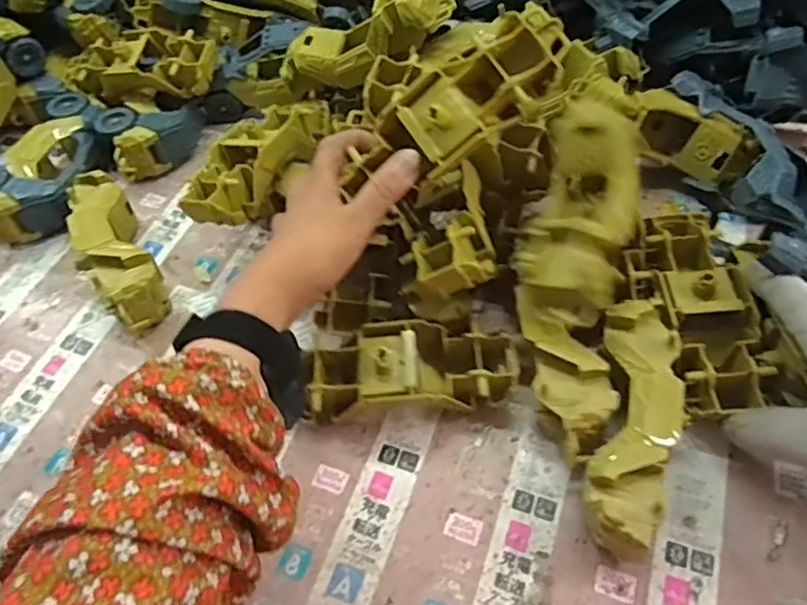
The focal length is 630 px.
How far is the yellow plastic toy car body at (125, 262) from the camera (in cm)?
53.9
